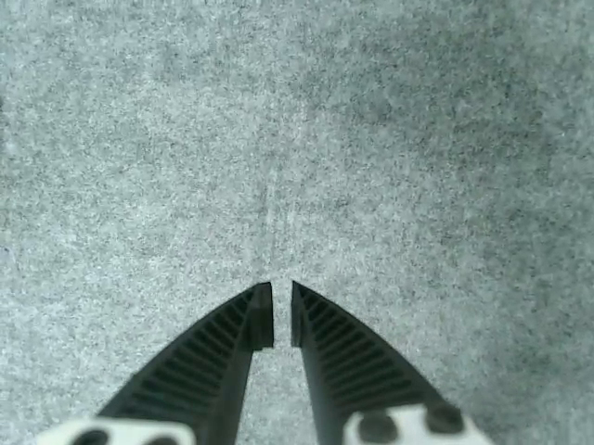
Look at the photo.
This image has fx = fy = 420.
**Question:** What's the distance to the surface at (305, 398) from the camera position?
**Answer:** Approx. 9.9 in

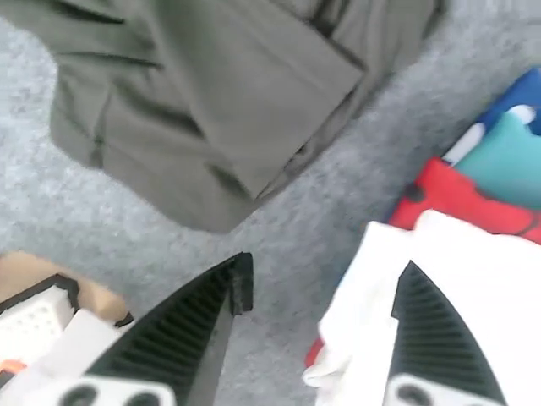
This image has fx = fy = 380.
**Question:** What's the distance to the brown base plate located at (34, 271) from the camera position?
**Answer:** Approx. 9.8 in

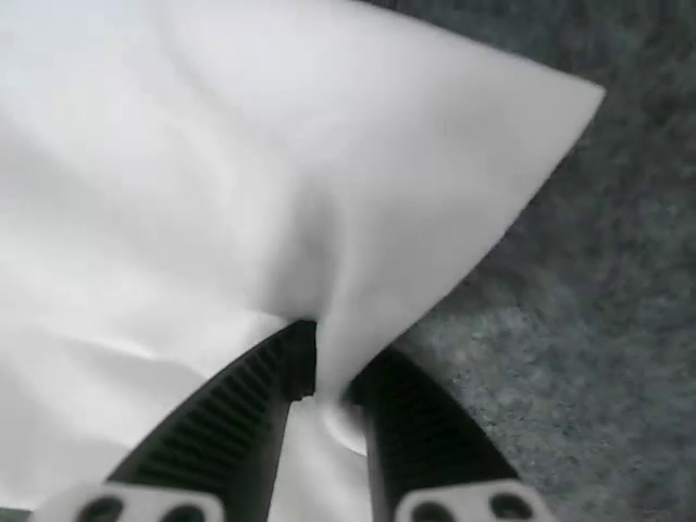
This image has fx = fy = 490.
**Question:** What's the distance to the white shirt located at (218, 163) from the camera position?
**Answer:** Approx. 4.3 in

